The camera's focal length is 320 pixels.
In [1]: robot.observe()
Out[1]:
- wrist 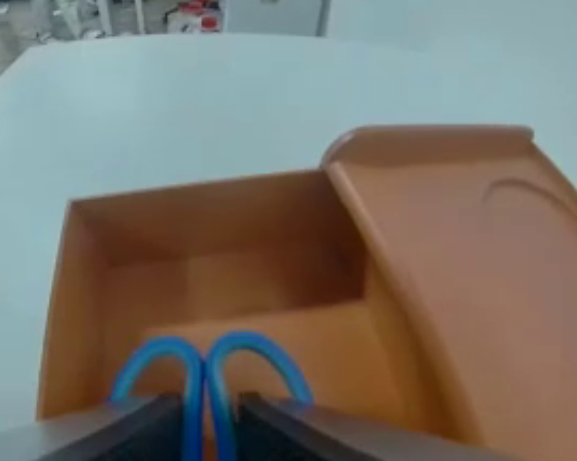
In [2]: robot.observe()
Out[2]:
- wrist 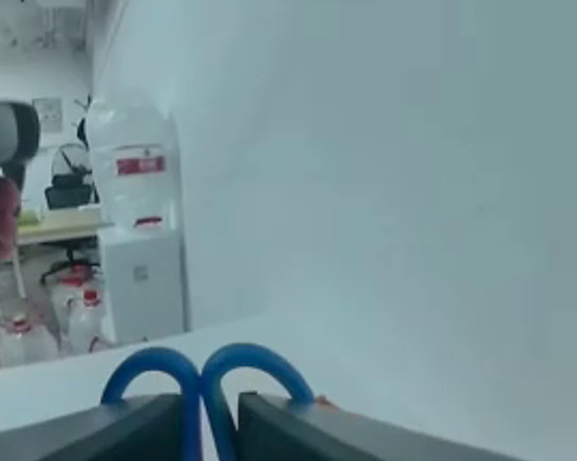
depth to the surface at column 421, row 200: 0.386 meters.
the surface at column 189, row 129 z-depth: 0.967 meters.
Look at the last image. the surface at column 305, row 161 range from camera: 0.551 meters.
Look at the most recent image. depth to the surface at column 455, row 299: 0.360 meters.
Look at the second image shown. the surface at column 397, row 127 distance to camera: 0.399 meters.
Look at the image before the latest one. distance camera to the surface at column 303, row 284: 0.184 meters.
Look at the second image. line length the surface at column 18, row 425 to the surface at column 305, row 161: 0.596 meters.
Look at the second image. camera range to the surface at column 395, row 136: 0.404 meters.
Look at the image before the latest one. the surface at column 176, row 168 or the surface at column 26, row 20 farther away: The surface at column 26, row 20.
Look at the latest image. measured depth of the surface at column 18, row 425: 0.295 meters.
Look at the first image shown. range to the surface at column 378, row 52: 0.434 meters.
